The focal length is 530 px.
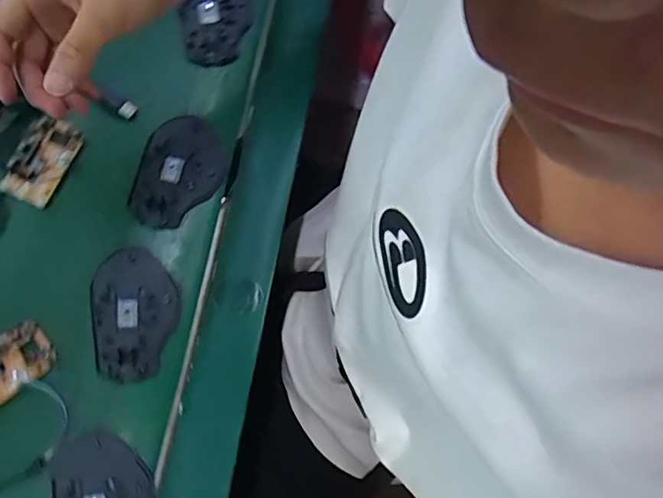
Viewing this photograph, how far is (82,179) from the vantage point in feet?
1.439

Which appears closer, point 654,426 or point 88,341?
point 654,426

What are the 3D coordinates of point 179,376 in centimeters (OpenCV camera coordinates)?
(-12.6, 10.5, 41.9)

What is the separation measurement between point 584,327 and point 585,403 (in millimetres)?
26

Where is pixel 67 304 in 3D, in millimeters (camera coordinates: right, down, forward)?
(-221, 46, 410)

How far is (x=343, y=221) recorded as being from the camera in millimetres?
468

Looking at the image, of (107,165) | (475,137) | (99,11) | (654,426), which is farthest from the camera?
(107,165)

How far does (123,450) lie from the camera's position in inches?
15.43

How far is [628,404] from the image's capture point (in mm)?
186

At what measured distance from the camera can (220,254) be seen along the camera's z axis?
453mm

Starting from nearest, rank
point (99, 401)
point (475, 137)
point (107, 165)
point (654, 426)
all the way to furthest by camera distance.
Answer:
point (654, 426) < point (475, 137) < point (99, 401) < point (107, 165)

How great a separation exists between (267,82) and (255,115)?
0.036 metres

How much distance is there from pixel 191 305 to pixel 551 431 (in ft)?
0.991

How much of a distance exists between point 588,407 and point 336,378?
37.3 cm

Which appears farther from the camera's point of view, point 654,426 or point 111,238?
point 111,238

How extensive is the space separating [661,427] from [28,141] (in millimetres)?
472

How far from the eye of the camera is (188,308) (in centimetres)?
43.3

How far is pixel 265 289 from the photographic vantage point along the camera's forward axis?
448 mm

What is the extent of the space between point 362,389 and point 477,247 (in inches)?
11.24

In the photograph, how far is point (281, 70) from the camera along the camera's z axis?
1.699 ft

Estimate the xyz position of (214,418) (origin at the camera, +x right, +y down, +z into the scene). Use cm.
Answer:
(-9.6, 13.8, 41.8)

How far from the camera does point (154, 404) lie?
40.7cm
